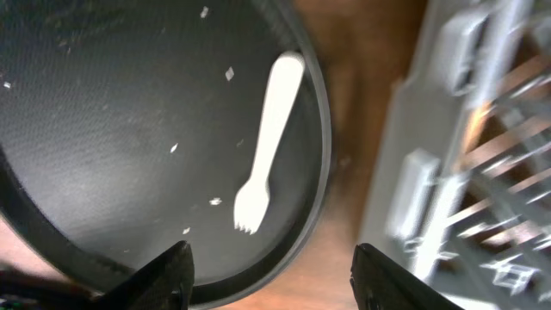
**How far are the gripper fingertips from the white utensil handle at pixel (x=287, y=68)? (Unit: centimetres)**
15.7 cm

